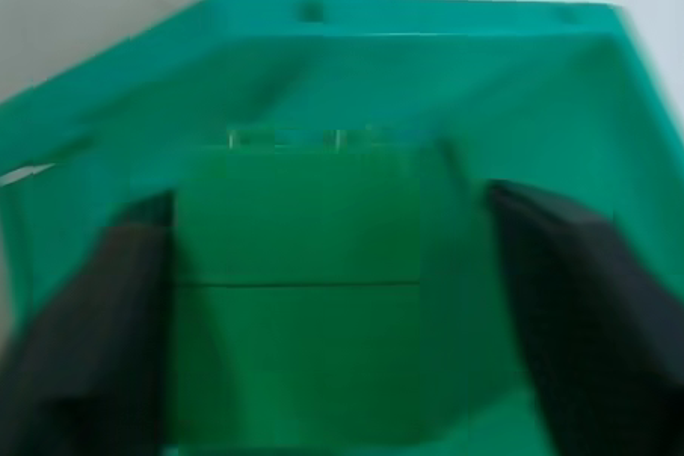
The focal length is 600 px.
The distance from the camera to the green block is 86 millimeters.
The estimated width of the green block is 35 millimeters.
